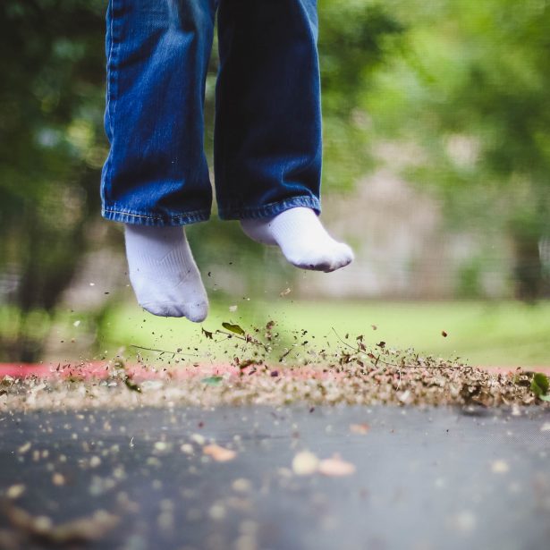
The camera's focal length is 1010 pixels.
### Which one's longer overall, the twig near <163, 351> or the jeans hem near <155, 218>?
jeans hem

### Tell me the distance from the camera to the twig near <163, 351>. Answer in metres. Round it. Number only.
1.8

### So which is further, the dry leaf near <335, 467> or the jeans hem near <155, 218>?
jeans hem

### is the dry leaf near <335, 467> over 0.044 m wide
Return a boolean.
False

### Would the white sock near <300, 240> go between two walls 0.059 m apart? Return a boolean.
False

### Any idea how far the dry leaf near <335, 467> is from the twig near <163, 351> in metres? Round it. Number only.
0.6

